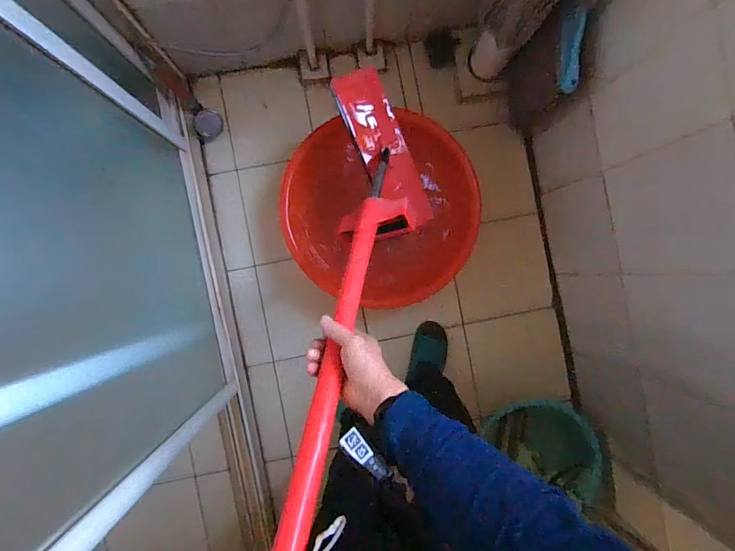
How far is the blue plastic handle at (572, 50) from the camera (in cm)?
83.9
